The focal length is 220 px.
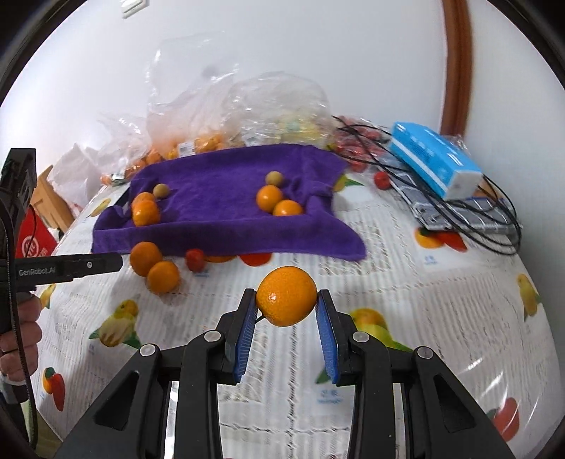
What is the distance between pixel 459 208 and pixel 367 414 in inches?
12.40

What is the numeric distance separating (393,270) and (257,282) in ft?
0.44

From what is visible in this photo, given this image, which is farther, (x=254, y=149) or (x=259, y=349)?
(x=254, y=149)

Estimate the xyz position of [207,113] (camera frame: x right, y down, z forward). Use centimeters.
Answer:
(-15.4, -24.5, 34.8)

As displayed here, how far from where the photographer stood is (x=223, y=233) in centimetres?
21.8

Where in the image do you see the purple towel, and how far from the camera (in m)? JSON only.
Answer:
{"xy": [219, 208], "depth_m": 0.284}

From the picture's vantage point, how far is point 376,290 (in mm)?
186

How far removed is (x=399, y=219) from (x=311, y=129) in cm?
18.9

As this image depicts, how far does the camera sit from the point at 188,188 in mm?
338

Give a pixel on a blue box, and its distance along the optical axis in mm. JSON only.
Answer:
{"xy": [436, 162], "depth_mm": 241}

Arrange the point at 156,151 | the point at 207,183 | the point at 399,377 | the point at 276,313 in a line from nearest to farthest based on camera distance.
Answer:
the point at 399,377
the point at 276,313
the point at 207,183
the point at 156,151

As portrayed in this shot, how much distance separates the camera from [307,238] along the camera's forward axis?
0.21m

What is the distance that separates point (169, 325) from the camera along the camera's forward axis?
0.17 metres

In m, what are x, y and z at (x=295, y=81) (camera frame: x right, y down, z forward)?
(0.013, -0.232, 0.255)

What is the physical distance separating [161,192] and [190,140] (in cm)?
16.8

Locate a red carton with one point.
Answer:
[34,240]

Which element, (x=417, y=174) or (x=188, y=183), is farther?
(x=188, y=183)

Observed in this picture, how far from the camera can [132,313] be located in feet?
0.59

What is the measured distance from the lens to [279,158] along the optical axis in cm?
35.2

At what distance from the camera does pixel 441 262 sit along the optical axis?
194 millimetres
